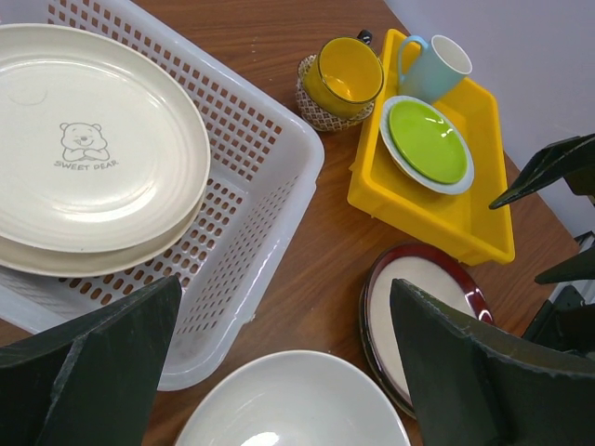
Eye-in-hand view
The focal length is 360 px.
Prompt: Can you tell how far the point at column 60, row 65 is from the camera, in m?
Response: 0.304m.

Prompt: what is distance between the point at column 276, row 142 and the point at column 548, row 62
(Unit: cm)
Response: 62.6cm.

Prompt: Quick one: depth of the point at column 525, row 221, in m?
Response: 0.650m.

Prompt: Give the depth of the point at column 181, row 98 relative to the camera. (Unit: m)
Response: 0.338m.

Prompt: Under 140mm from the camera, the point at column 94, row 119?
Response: No.

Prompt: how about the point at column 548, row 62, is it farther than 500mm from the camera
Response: Yes.

